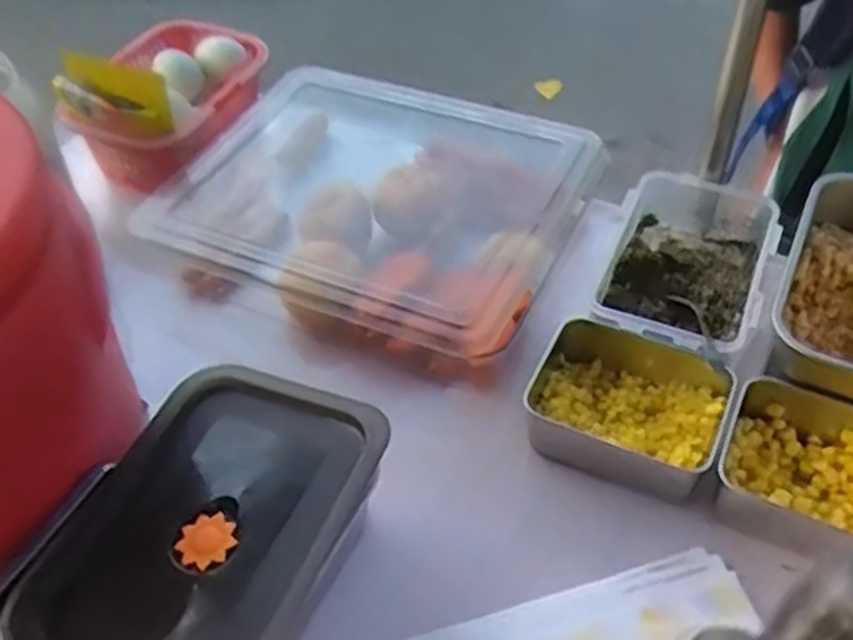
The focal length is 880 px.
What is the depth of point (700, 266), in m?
0.710
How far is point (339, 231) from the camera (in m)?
0.755
